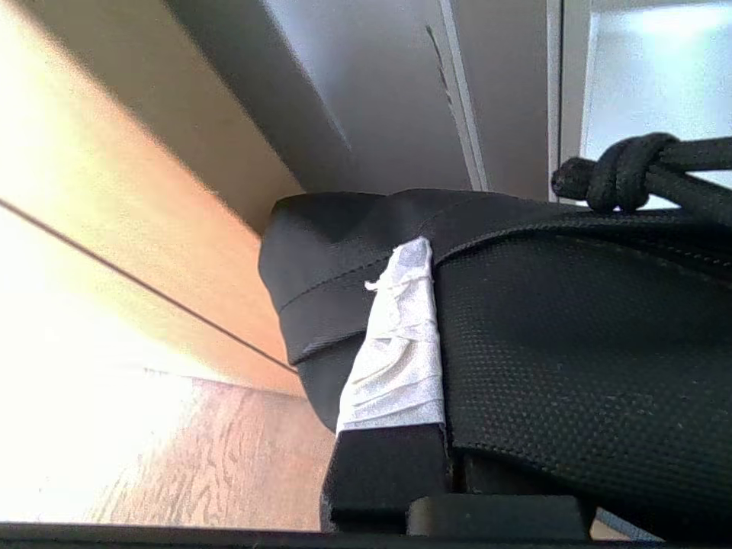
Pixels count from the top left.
Which is nearer in depth, the spot at <394, 167> or the spot at <420, 122>? Reply in plain English. -> Looking at the spot at <394, 167> and the spot at <420, 122>, what sits nearer the lens is the spot at <420, 122>.
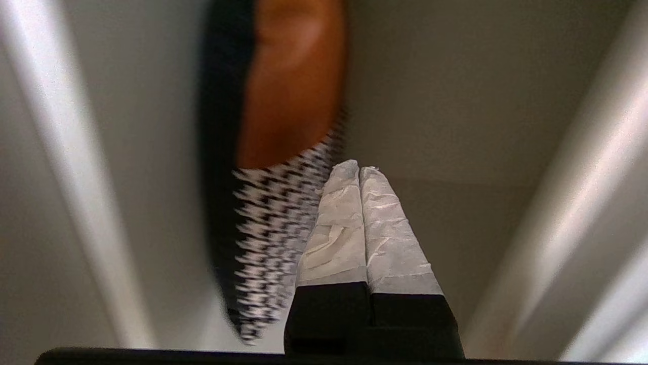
Which is nearer in depth, the spot at <240, 190> or the spot at <210, 265>? Reply in plain English. -> Looking at the spot at <240, 190> and the spot at <210, 265>, what sits nearer the lens is the spot at <240, 190>.
